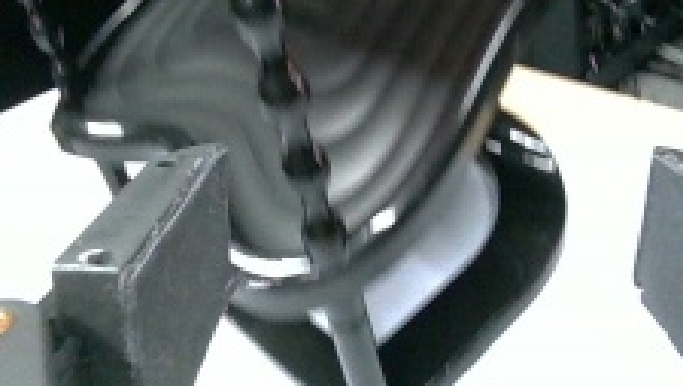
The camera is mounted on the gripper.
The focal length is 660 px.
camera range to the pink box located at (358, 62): not found
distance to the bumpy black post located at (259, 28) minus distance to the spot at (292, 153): -0.028 m
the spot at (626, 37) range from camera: 1.623 m
